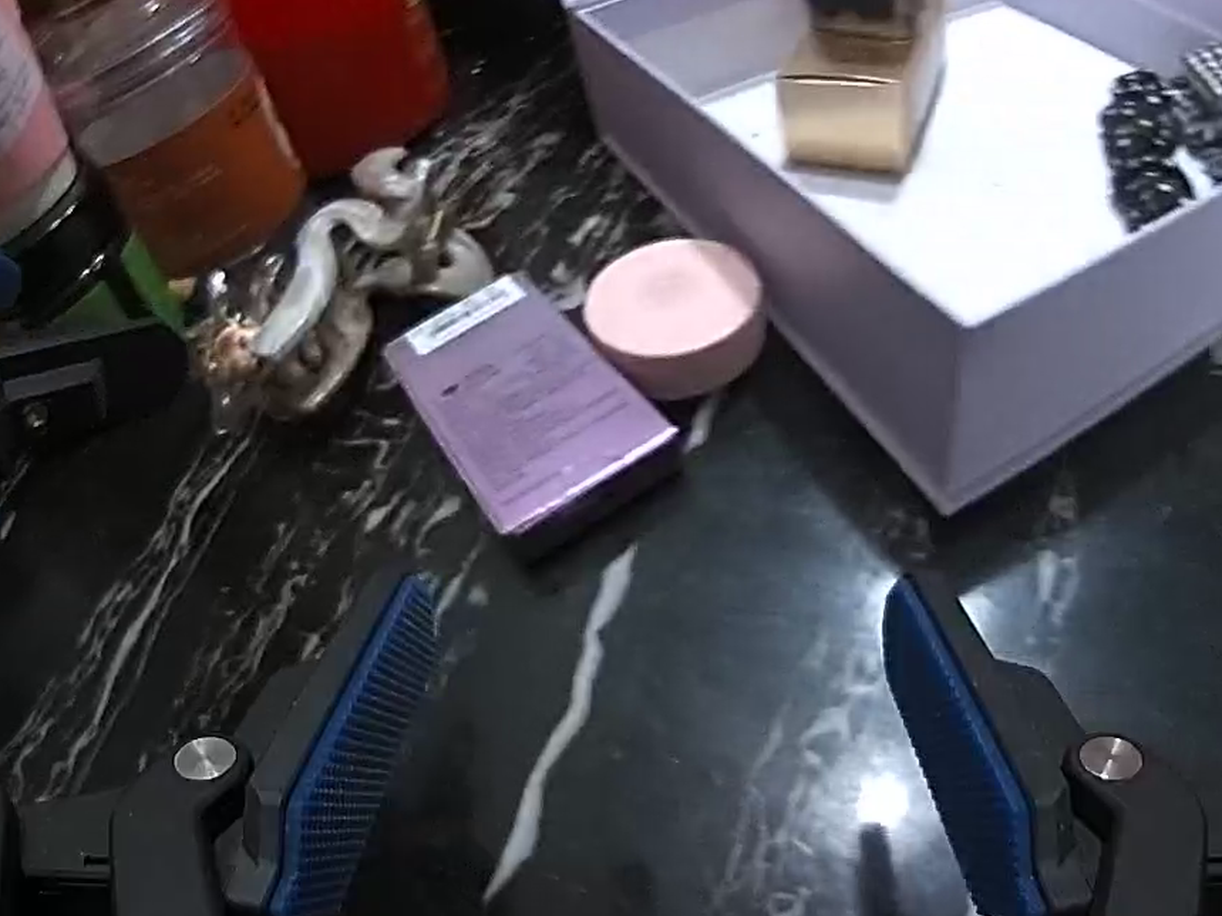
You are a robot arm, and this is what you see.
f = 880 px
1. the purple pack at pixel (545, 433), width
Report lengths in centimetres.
4.9 cm
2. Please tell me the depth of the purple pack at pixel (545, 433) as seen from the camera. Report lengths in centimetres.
22.2 cm
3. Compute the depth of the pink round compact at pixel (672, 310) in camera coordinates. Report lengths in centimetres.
24.0 cm
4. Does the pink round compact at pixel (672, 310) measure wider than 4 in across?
no
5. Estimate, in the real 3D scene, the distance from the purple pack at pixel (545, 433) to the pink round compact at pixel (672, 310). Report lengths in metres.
0.049 m
